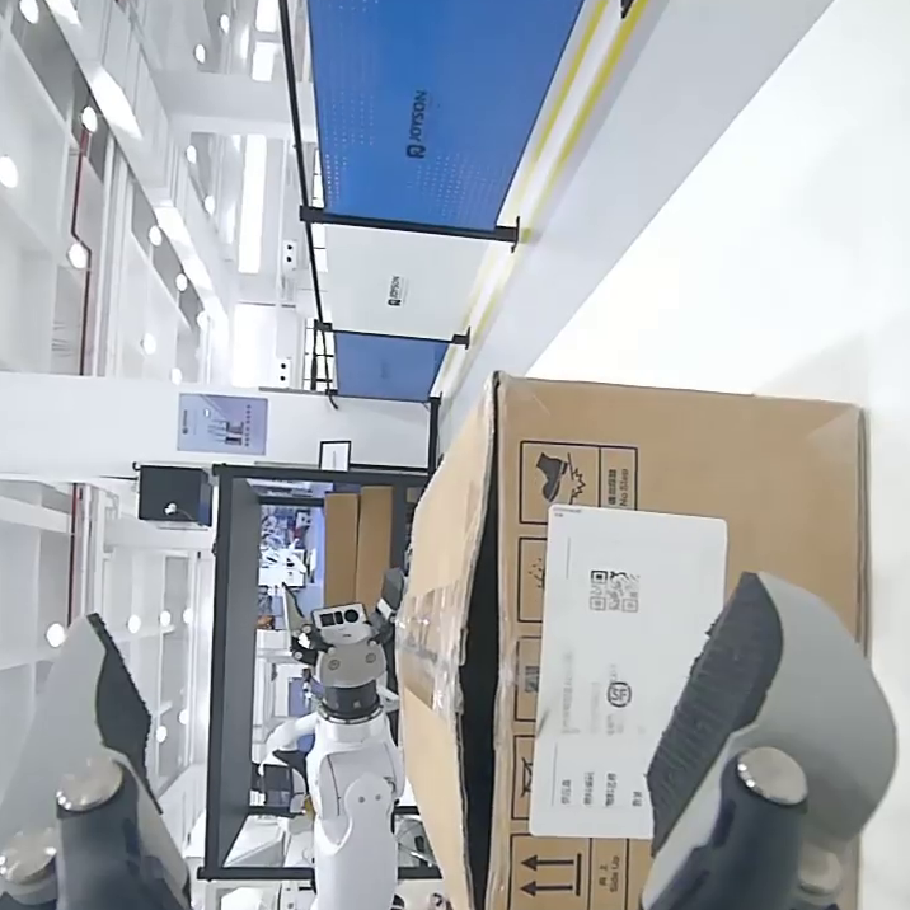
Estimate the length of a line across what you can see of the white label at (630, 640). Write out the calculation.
Physical span ≈ 14.6 cm
Edges: (618, 836), (638, 511)
Span in pixels = √((638 − 618)² + (836 − 511)²) = 326 px
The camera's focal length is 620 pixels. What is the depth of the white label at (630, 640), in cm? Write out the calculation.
Depth = focal length × physical span / span in pixels = 620 × 14.6 / 326 = 27.8 cm
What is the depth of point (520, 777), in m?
0.274
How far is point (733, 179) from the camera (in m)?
0.370
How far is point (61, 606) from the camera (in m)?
5.168
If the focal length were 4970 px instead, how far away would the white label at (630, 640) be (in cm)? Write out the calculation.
Depth = focal length × physical span / span in pixels = 4970 × 14.6 / 326 = 222.6 cm
